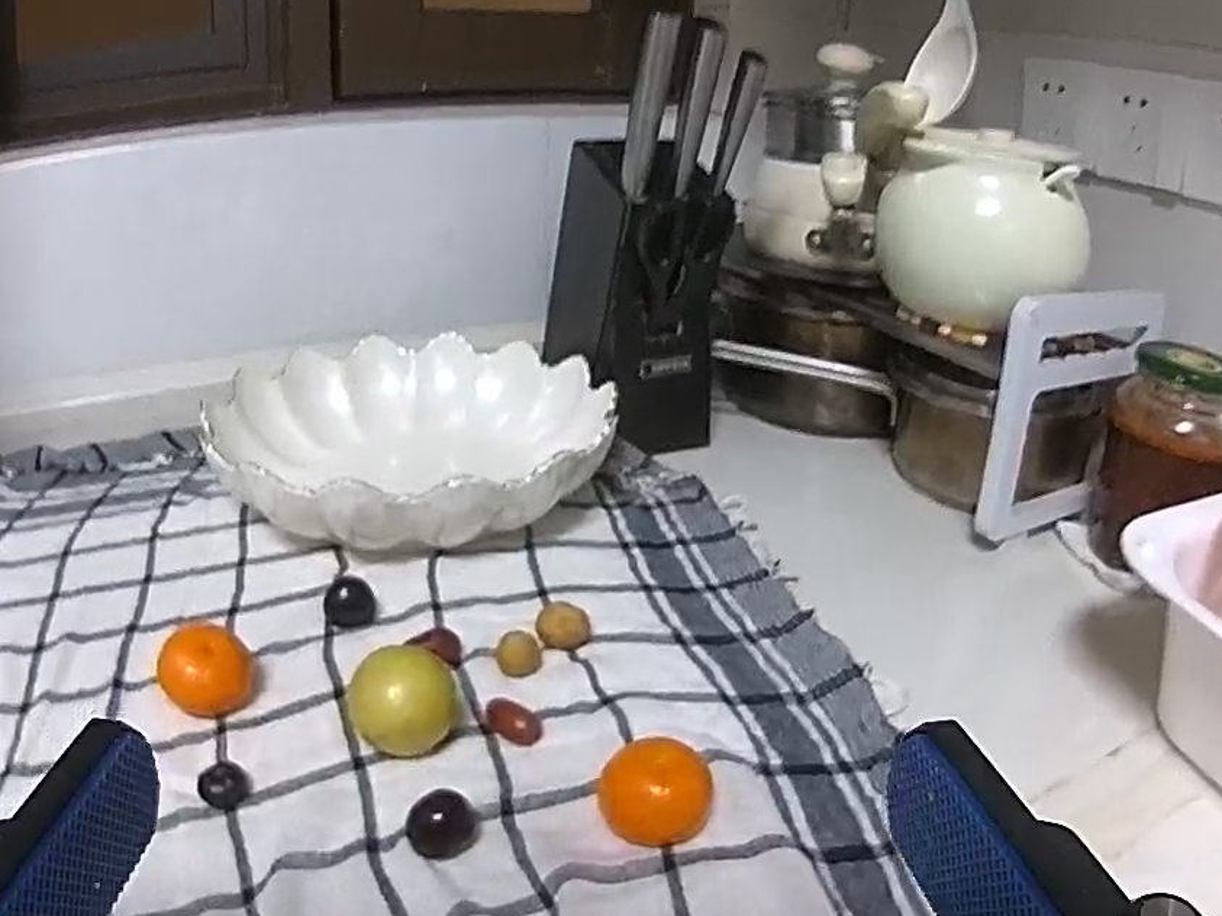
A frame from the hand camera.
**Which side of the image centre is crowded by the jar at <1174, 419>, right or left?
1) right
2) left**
1

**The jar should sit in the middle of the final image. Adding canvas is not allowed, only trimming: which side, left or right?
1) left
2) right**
1

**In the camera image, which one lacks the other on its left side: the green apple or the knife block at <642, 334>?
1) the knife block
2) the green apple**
2

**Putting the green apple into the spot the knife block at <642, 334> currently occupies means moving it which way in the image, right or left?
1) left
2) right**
2

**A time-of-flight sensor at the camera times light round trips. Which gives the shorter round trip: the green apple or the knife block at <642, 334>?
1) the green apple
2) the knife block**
1

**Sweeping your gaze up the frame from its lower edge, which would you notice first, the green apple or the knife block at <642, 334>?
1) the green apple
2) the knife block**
1

